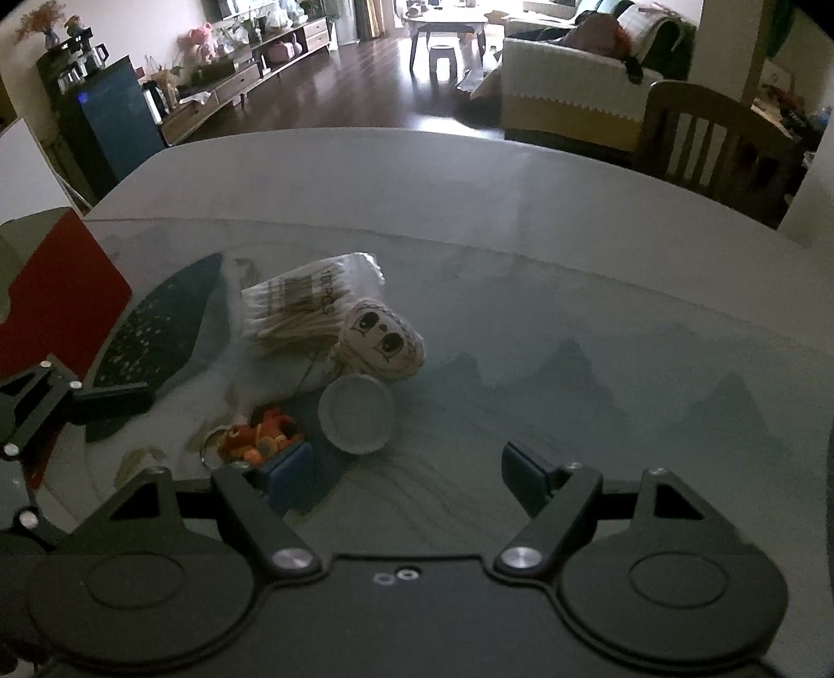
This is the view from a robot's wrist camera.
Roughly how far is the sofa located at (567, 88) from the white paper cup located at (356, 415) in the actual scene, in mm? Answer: About 1656 millimetres, straight-line.
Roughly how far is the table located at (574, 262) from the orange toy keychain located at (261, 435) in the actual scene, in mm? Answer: About 237 millimetres, straight-line.
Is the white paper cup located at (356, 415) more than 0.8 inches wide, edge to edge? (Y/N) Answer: Y
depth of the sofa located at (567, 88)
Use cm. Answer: Approximately 120.7 centimetres.
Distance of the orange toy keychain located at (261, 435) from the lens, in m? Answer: 0.194 metres.
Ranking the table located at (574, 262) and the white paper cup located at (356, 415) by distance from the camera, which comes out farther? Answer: My answer is the table.
